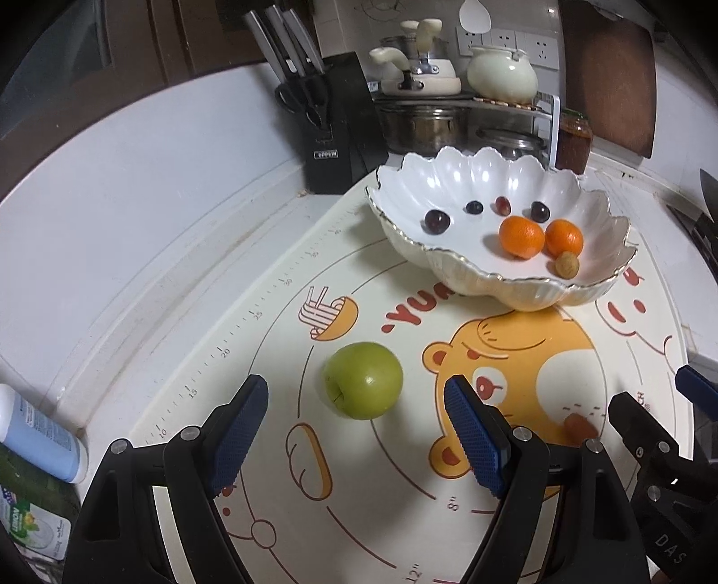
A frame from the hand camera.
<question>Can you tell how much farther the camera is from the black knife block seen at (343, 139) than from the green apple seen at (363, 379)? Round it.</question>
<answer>20 centimeters</answer>
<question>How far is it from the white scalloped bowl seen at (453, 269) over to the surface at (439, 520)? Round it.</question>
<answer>16 centimeters</answer>
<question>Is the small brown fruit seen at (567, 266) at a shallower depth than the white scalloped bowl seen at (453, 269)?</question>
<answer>no</answer>
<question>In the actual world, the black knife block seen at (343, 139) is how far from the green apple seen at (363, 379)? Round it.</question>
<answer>35 centimeters</answer>
